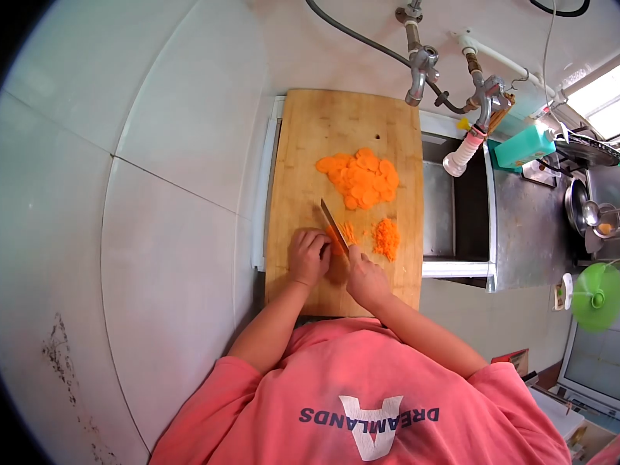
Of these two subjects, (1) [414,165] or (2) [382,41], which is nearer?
(2) [382,41]

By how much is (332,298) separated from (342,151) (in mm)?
346

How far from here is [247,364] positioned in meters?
0.295

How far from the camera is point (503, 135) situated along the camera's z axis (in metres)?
0.560

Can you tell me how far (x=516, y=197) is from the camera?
54.0 cm

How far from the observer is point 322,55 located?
43.9 cm

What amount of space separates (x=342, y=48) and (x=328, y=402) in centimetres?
61.2

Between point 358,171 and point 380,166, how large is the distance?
6.5cm

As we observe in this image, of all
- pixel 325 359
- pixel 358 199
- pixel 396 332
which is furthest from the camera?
pixel 358 199

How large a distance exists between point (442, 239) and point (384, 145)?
41.3 cm

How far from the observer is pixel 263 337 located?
0.353 metres

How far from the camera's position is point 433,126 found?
588 mm

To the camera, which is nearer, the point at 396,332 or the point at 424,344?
the point at 424,344

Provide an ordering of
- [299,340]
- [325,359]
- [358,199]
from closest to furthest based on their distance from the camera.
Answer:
[325,359]
[299,340]
[358,199]

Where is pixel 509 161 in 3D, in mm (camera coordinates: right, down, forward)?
(586, -216, 502)

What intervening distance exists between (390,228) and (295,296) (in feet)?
0.843

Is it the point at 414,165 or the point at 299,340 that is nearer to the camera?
the point at 299,340

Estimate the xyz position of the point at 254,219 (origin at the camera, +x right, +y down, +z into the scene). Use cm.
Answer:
(-13.0, -3.0, 54.4)

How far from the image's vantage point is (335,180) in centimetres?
52.2

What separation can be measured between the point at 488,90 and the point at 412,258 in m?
0.397

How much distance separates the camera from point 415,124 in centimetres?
53.9

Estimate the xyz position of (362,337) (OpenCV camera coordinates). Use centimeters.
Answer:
(8.0, 16.9, 34.8)

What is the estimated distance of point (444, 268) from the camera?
537mm
